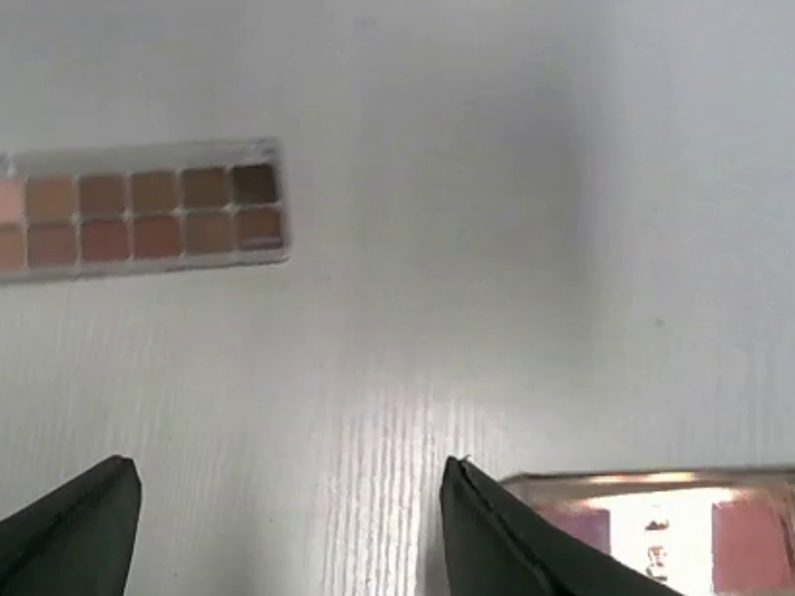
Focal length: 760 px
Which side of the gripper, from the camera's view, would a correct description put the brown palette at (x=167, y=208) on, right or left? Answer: left
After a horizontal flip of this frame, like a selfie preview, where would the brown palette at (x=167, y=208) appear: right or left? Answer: right
